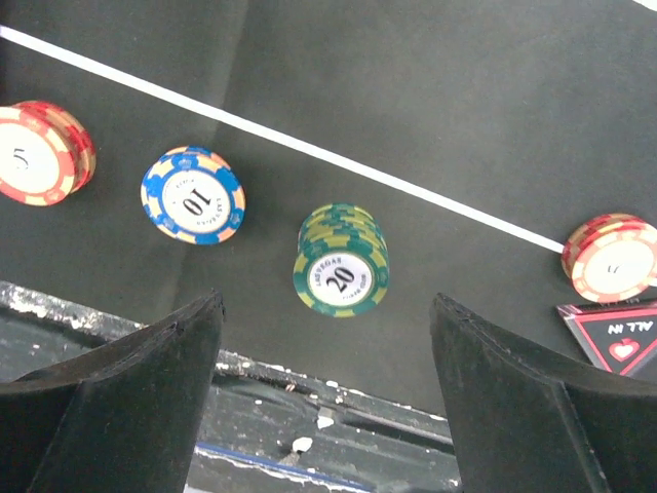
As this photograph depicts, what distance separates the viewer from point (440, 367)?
0.438 feet

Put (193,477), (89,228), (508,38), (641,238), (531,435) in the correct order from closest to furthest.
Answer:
(531,435) → (508,38) → (641,238) → (89,228) → (193,477)

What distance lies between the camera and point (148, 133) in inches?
6.77

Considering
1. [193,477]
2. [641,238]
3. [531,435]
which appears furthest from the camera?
[193,477]

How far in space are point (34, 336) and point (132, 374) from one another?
0.708 feet

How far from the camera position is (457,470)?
298mm

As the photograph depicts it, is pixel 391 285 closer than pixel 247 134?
No

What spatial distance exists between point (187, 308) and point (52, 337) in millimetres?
174

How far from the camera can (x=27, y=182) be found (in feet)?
0.538

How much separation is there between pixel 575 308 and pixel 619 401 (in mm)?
180

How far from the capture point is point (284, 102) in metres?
0.163

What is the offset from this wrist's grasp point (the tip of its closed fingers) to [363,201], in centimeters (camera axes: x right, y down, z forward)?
(1.7, -4.2, 3.6)

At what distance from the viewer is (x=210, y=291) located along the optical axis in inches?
8.46

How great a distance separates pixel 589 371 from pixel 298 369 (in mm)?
184

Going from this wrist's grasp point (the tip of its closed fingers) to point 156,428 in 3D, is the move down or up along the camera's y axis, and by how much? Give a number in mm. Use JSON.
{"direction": "down", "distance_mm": 21}

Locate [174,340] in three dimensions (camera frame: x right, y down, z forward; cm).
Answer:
(-3.9, 2.3, 10.2)

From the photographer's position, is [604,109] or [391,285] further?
[391,285]

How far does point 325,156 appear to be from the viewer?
175 mm

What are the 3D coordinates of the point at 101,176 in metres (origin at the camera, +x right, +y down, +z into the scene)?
(-0.104, -0.034, 0.183)

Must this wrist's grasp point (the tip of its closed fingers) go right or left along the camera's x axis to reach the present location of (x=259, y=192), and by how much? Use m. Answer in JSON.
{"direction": "left", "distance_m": 0.030}

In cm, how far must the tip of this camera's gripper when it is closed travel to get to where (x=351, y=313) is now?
3.1

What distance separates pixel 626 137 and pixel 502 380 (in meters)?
0.139

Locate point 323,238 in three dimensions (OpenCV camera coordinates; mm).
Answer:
(-2, -5, 160)

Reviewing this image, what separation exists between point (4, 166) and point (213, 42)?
0.098m

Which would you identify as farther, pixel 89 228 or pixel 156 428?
pixel 89 228

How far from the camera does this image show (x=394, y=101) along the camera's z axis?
162mm

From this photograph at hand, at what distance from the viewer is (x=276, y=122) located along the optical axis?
168 mm
